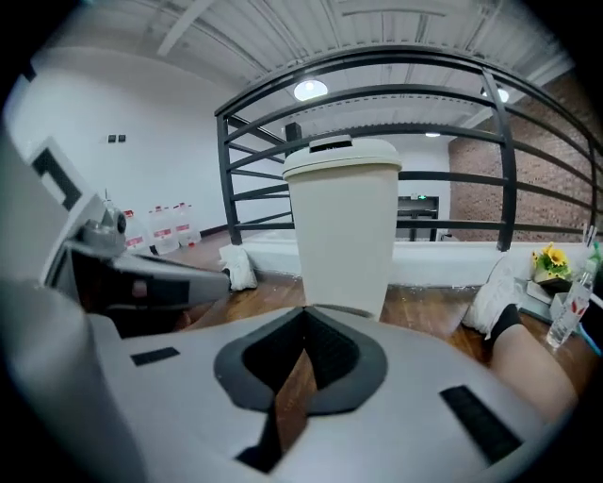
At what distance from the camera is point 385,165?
6.86 inches

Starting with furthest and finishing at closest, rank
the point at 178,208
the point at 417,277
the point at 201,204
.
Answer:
the point at 201,204, the point at 178,208, the point at 417,277

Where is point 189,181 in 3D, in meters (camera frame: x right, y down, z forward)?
(-1.533, -0.785, 1.571)

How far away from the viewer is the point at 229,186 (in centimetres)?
76.7

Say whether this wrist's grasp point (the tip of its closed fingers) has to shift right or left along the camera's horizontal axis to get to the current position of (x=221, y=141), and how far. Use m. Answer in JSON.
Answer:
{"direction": "left", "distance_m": 0.476}

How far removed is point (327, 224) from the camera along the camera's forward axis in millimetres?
234

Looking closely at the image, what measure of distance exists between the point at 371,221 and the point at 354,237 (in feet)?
0.122

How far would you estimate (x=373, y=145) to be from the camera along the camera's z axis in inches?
6.57

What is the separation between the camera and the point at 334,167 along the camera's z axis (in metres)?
0.194

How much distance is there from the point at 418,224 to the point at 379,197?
39.8 centimetres

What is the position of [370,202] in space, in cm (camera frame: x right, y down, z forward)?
(10.2, -5.5, 19.8)

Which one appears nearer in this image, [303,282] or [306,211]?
[306,211]

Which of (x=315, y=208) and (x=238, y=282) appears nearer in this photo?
(x=315, y=208)

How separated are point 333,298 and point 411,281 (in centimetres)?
37.1

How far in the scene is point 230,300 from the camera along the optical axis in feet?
1.550

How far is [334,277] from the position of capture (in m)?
0.262

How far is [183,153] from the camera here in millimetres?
1429

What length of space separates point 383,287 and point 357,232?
0.124 m

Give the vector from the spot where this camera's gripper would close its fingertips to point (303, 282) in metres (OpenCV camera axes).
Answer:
(0.010, 0.040, 0.194)

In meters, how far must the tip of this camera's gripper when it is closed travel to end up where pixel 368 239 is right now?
0.168

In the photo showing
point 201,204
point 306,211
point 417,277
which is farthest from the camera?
point 201,204

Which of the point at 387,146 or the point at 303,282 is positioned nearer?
the point at 387,146

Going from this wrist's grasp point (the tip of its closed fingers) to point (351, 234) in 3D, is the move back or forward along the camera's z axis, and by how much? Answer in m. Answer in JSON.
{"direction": "forward", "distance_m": 0.118}

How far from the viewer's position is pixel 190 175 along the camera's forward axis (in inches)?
62.12

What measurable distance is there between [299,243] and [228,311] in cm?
36.2

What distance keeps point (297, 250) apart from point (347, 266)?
0.439 meters

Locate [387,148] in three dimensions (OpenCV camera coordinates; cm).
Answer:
(12.2, -12.9, 16.6)
